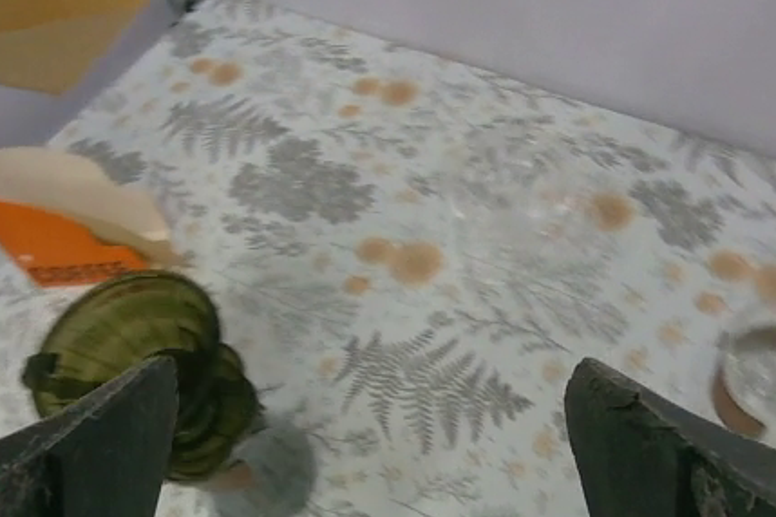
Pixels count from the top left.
Is 62 cm more than the distance from the fingertips to the tan paper coffee filter located at column 46, row 18?
Yes.
